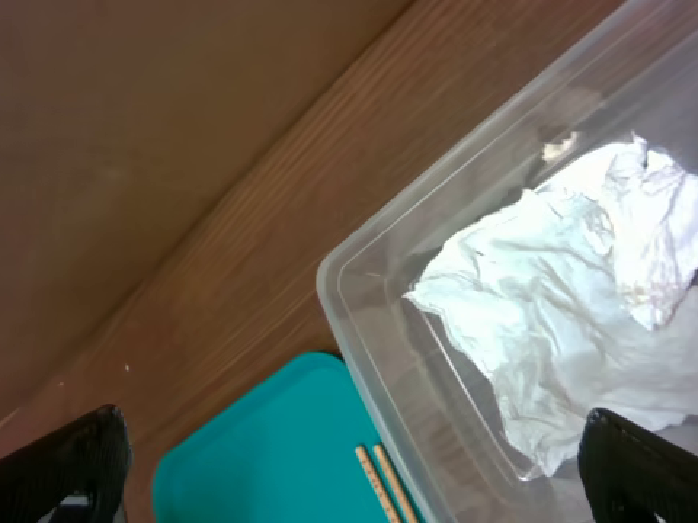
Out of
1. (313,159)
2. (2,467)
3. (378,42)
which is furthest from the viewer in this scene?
(313,159)

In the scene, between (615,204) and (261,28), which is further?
(261,28)

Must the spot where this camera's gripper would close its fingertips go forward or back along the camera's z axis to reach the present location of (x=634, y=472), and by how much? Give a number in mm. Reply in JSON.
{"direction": "back", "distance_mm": 19}

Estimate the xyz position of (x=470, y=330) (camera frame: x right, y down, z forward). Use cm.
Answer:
(8.4, 4.8, 32.7)

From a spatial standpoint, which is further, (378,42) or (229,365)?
(229,365)

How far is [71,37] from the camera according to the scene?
11.80 inches

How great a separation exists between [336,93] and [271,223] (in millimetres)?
138

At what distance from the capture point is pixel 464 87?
0.361 m

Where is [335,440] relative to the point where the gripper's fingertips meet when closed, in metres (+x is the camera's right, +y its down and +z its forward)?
(-0.012, 0.117, 0.304)

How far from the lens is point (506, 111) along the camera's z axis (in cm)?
23.4

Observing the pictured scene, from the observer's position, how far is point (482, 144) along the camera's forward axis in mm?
247

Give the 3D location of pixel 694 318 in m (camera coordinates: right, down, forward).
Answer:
(0.187, 0.031, 0.252)

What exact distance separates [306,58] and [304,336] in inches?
9.52

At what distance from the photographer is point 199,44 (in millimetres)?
343

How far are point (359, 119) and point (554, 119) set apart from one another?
0.172 meters

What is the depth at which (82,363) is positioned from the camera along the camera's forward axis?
651 millimetres

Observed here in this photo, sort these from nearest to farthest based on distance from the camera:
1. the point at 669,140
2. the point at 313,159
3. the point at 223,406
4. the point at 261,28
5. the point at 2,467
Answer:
the point at 2,467
the point at 669,140
the point at 261,28
the point at 313,159
the point at 223,406

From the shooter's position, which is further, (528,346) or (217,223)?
(217,223)

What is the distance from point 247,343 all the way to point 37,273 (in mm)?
231

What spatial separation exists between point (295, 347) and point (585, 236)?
26.2cm

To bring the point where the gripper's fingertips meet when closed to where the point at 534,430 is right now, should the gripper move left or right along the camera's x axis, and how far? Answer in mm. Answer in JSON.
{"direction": "right", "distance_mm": 110}

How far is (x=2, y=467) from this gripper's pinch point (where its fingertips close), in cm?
5.7

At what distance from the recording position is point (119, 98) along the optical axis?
1.158 ft

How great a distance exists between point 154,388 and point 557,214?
474 mm

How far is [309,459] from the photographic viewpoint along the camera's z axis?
1.351 feet

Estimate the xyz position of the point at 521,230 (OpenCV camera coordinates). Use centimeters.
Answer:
(11.4, -2.1, 31.1)

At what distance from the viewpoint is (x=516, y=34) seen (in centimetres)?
34.1
